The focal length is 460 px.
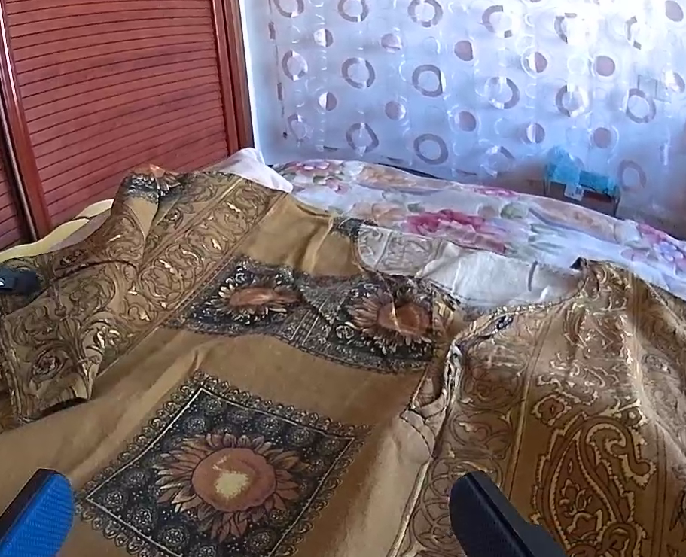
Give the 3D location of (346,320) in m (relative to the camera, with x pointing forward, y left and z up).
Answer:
(0.281, -0.002, -0.025)

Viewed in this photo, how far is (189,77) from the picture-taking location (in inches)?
42.49

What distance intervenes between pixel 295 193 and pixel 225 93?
1.177 ft

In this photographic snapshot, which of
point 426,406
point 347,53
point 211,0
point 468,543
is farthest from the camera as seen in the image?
point 347,53

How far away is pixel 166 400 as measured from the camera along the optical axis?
0.718ft

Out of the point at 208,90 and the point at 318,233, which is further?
the point at 208,90

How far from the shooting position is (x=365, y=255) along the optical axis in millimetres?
364

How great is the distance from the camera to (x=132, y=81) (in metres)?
0.904

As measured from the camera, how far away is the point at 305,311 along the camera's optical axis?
29.2 centimetres

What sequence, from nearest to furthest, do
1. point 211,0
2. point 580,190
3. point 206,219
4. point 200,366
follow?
point 200,366
point 206,219
point 211,0
point 580,190

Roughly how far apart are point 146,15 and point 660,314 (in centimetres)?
110.9

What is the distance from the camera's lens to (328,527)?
157 mm

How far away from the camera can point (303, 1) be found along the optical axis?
6.158ft

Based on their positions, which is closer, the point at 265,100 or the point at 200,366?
the point at 200,366

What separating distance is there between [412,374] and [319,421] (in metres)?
0.056

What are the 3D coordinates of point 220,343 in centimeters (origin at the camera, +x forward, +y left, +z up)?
(26.1, 7.1, -3.7)

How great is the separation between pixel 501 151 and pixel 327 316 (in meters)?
1.857

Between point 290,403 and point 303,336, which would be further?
point 303,336

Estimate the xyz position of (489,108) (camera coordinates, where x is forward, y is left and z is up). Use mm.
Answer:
(1835, -644, 736)

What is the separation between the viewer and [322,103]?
2103mm

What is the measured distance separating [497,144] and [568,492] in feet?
6.388

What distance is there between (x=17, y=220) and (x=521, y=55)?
185.4 centimetres

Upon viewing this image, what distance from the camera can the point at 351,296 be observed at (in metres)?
0.304
